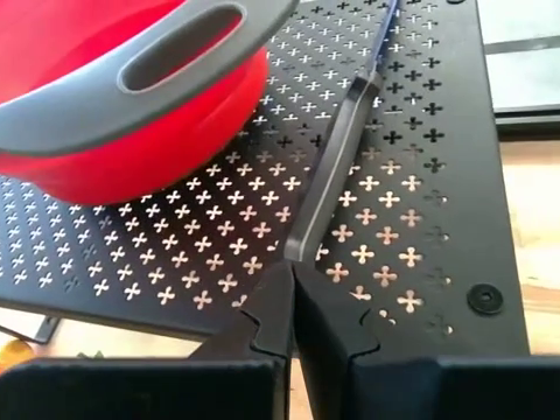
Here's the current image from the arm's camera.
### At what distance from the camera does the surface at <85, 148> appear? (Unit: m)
0.082

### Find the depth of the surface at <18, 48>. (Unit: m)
0.209

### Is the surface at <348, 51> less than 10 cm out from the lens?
No.

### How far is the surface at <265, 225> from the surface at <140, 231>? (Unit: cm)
5.8

